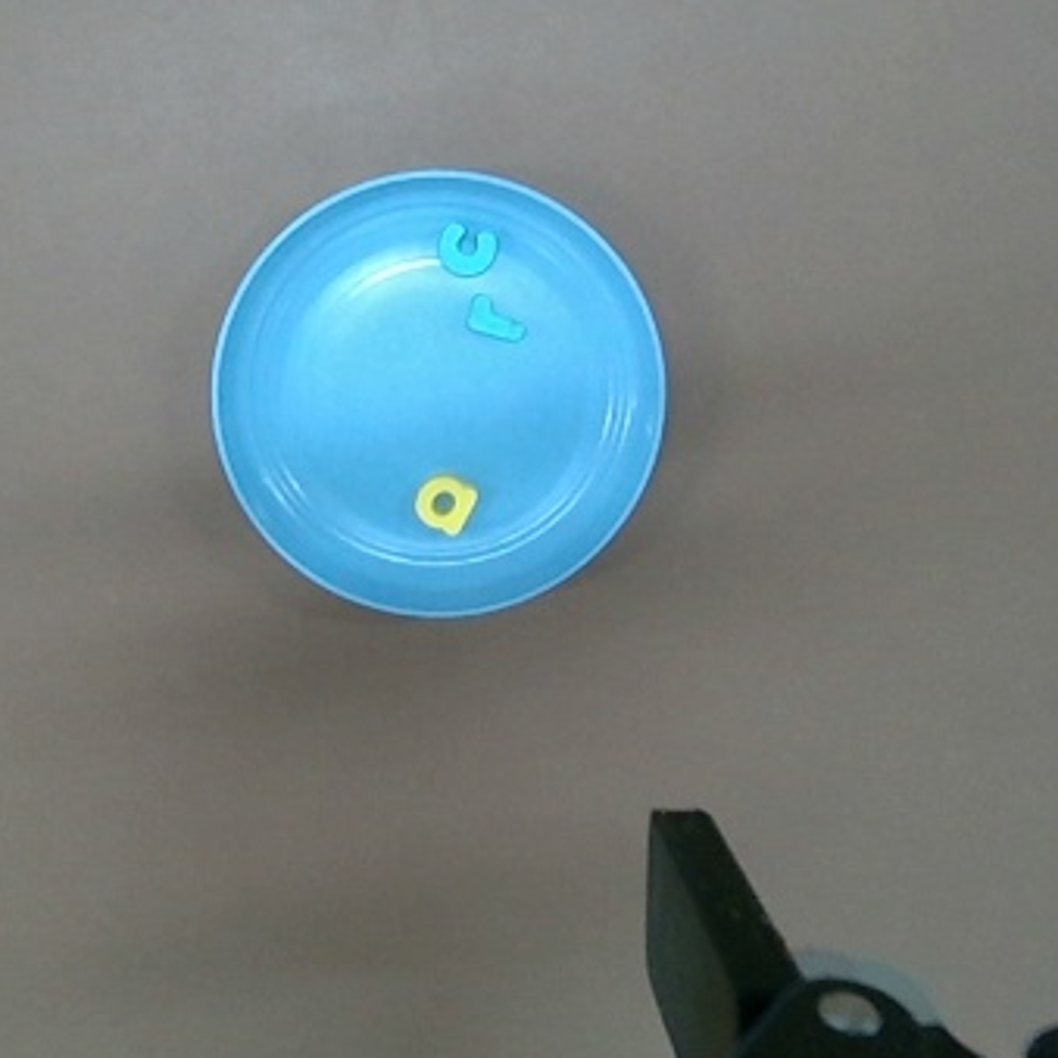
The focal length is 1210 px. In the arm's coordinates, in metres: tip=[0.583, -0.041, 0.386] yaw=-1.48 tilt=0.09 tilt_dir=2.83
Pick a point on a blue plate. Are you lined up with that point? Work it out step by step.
Blue plate: pixel (441, 372)
Where the gripper would land: (378, 373)
Gap right in the picture ≈ 0.029 m
Gap up in the picture ≈ -0.001 m
Picture right, in the arm's axes = (cos(yaw), sin(yaw)) = (cos(-1.48), sin(-1.48)) = (0.091, -0.996)
Picture up, in the arm's axes = (-sin(yaw), cos(yaw)) = (0.996, 0.091)
Move = gap right × picture right + gap up × picture up = 0.029 × (0.091, -0.996) + (-0.001) × (0.996, 0.091) = (0.002, -0.029) m
New position = tip + move = (0.583, -0.041) + (0.002, -0.029) = (0.585, -0.070) m
Distance to move = √(0.002² + (-0.029)²) = 0.029 m
Lined up (within 0.02 m)? 0.029 ≥ 0.02, so no
